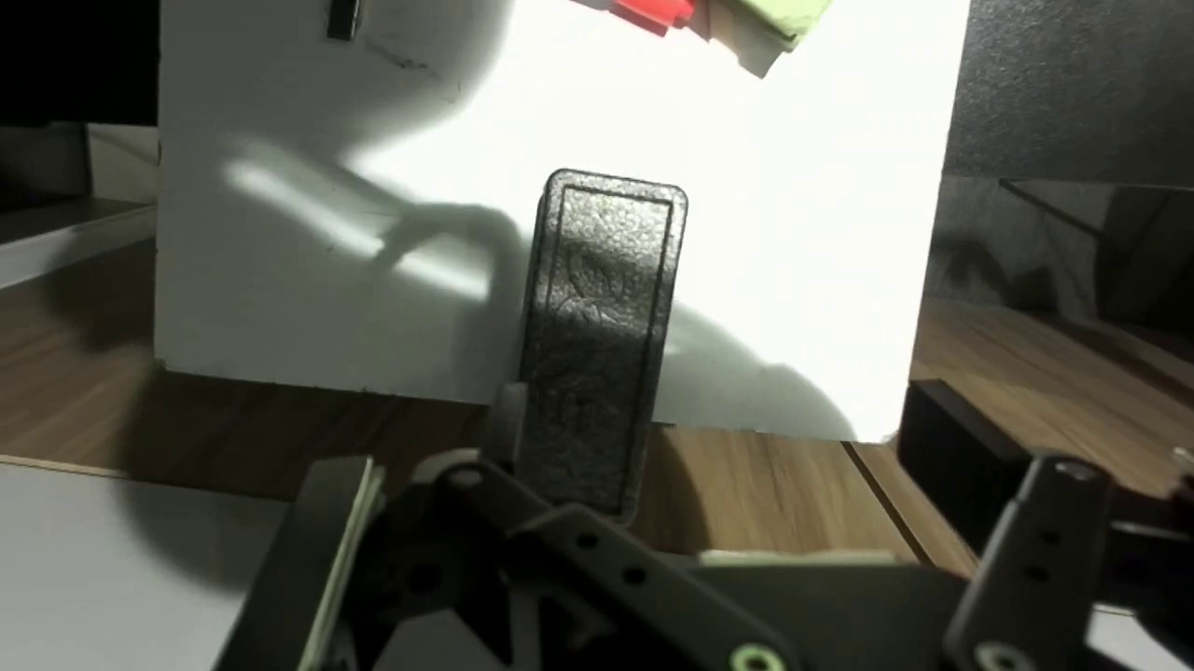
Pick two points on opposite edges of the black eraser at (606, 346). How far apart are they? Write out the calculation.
Real size ≈ 5.0 cm
Opposite edges: (524, 333), (663, 356)
Apparent size = √((663 - 524)² + (356 - 333)²) = 141 px
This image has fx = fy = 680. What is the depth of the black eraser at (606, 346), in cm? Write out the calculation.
Depth = focal length × real size / apparent size = 680 × 5.0 / 141 = 24.1 cm
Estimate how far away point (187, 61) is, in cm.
26.5
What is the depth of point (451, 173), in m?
0.264
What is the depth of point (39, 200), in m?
1.161
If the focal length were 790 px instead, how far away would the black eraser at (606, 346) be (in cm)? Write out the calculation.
Depth = focal length × real size / apparent size = 790 × 5.0 / 141 = 28.0 cm
